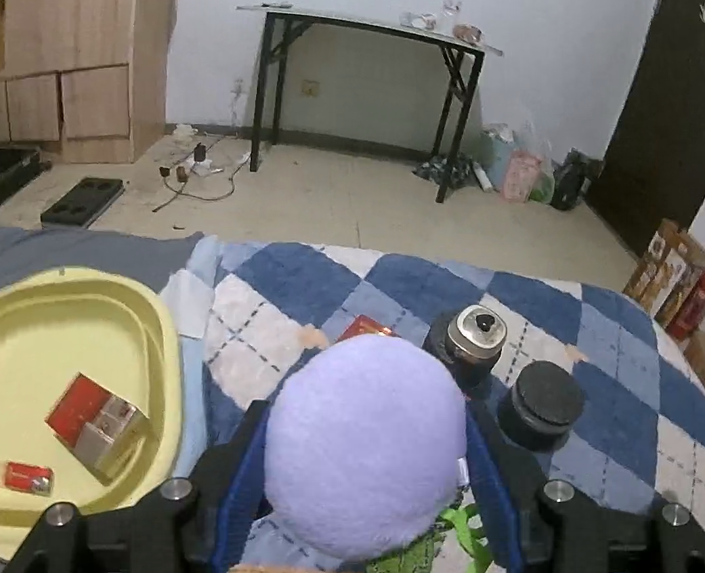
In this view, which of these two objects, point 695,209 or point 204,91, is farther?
point 204,91

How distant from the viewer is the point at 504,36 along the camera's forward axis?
1.699 metres

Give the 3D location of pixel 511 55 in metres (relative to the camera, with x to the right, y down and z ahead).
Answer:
(0.790, -1.176, 1.764)

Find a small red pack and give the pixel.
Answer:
(14, 473)

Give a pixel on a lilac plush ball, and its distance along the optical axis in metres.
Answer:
(366, 445), 0.086 metres

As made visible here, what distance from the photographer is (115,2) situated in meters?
1.163

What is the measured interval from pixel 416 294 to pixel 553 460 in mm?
229

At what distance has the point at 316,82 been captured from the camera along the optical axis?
1.867m

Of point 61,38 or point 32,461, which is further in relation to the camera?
point 61,38

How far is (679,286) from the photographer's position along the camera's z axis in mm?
1139

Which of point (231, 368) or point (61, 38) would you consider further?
point (61, 38)

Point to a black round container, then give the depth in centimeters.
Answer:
(542, 404), 31.0 centimeters

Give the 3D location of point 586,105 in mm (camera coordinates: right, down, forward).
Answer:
(1292, -1030, 1906)

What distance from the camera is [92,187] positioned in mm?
1352

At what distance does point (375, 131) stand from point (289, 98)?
470mm

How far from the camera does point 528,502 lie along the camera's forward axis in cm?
6.8

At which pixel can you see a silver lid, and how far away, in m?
(471,343), 0.315 m

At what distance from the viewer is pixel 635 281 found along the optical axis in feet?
4.476

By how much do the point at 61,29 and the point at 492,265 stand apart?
2048mm

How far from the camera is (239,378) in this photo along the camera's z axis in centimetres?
34.9

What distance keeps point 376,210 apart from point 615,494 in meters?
1.446
